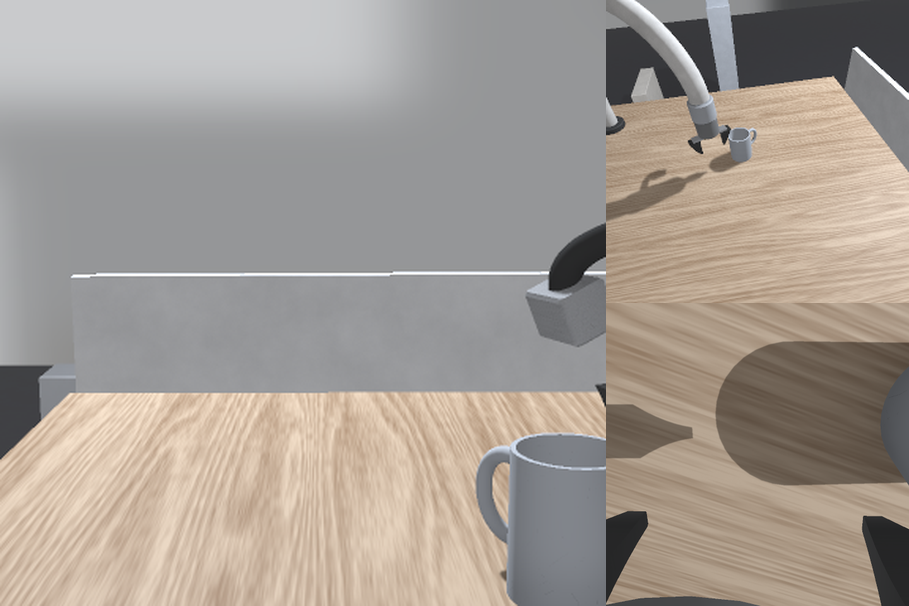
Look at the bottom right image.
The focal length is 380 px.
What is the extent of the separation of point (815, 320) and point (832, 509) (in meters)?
0.09

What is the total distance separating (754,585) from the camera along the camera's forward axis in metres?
0.21

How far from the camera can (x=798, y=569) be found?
0.677 ft

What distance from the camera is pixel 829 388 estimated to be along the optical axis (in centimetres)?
16.6

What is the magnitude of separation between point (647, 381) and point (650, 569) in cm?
10.5

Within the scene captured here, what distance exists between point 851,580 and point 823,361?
12.2cm

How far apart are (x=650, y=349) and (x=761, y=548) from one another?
11.4cm

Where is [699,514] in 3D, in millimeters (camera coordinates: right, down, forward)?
(-30, 31, 196)

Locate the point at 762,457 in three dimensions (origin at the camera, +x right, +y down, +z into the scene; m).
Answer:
(0.003, 0.001, 0.181)

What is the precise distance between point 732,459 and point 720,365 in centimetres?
4.5

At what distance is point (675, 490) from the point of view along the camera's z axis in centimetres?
19.1

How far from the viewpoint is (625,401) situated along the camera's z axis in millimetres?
174

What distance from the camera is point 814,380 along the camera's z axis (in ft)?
0.54

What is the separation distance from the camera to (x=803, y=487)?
0.19 metres

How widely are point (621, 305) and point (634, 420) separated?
5.0cm

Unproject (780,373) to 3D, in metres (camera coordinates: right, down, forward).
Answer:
(0.010, -0.035, 0.165)

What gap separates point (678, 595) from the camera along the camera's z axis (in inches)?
8.58

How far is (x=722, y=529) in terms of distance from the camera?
199mm
